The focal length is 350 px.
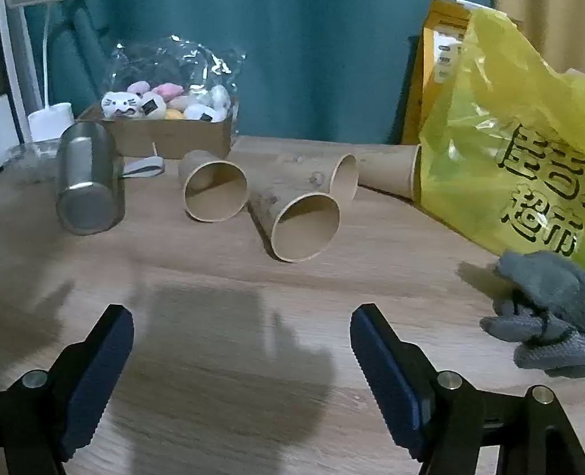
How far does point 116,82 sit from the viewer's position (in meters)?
0.475

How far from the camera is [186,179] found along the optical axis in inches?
13.63

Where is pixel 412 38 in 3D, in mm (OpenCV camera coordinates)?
(186, -283, 437)

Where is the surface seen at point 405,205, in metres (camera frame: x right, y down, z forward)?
(0.141, -0.038, 0.424)

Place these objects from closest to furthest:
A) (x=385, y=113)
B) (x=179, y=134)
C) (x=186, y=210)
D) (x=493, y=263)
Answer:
1. (x=493, y=263)
2. (x=186, y=210)
3. (x=179, y=134)
4. (x=385, y=113)

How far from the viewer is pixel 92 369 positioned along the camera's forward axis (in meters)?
0.075

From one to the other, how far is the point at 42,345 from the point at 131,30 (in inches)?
19.99

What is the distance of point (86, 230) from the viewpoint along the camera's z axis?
13.32 inches

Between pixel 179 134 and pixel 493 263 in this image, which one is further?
pixel 179 134

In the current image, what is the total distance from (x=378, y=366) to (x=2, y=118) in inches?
26.28

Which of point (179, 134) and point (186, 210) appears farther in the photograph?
point (179, 134)

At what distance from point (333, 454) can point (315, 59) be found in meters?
0.525

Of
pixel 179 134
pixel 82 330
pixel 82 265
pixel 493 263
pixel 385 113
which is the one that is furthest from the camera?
pixel 385 113

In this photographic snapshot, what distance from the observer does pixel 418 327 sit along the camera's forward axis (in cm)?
27.5

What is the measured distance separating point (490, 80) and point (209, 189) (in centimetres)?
35.1

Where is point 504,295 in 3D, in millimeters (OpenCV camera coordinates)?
(211, 60, 301)

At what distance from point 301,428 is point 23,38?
2.570 ft

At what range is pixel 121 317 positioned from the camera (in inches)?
3.92

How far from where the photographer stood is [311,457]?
0.619ft

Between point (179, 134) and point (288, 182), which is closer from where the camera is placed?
point (288, 182)

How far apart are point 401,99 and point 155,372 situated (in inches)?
19.70

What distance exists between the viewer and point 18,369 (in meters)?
0.203

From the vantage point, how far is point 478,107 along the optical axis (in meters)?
0.337
